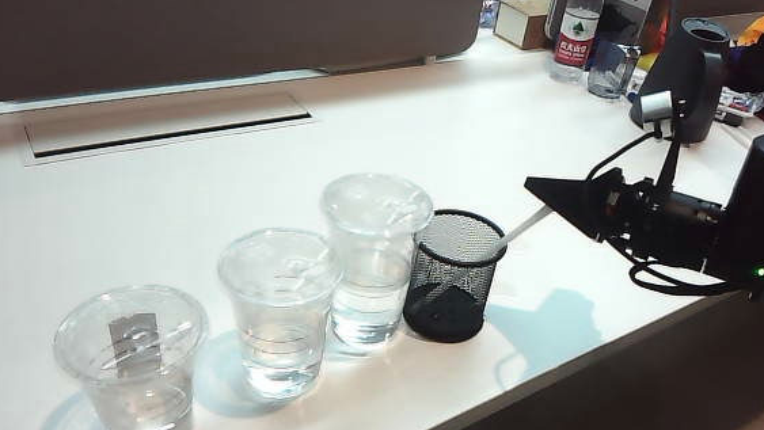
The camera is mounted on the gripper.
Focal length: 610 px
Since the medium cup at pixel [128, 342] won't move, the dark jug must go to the left in the image to meet it.
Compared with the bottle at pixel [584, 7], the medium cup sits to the left in the photo.
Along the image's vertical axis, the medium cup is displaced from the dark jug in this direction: down.
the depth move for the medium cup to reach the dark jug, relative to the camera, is farther
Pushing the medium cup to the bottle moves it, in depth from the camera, farther
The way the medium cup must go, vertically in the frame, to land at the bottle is up.
